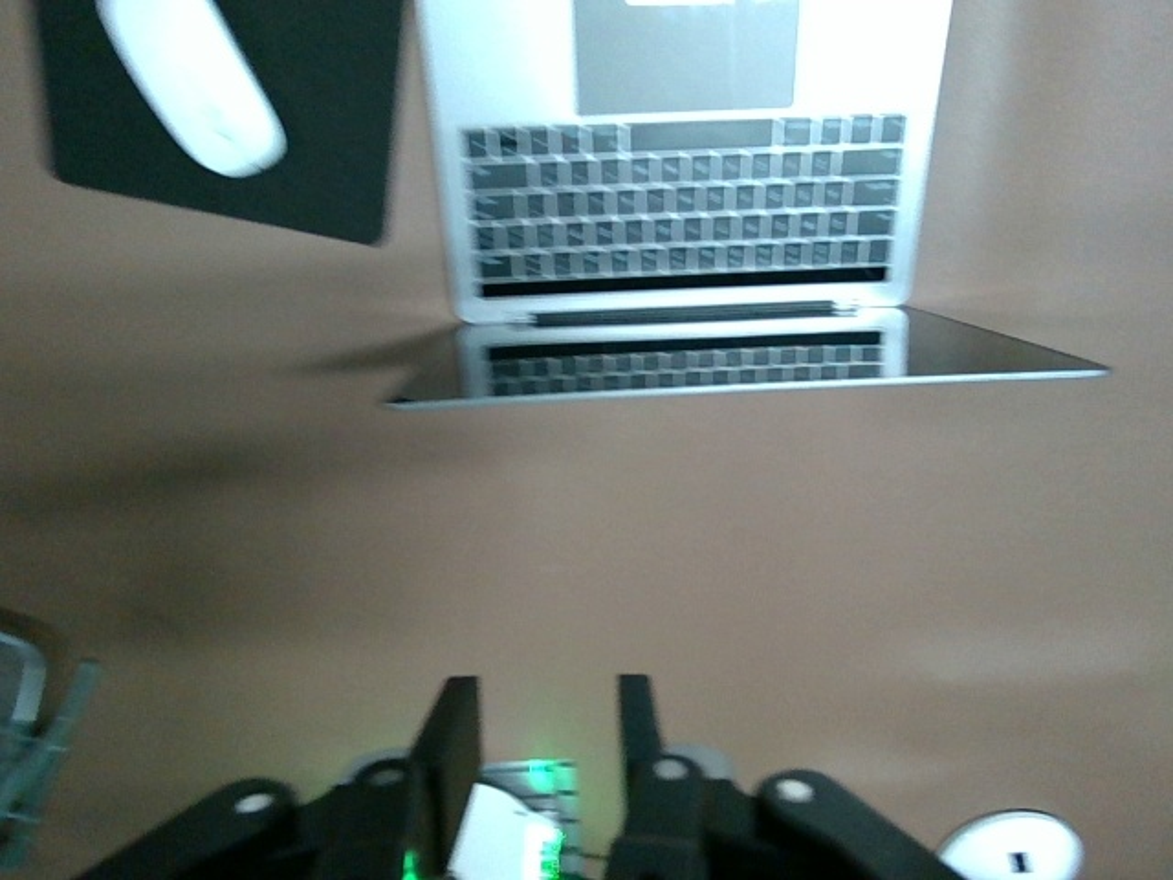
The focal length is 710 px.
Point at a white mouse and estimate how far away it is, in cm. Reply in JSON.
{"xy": [176, 46], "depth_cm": 38.8}
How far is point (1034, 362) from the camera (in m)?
0.315
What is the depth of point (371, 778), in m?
0.115
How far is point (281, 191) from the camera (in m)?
0.441
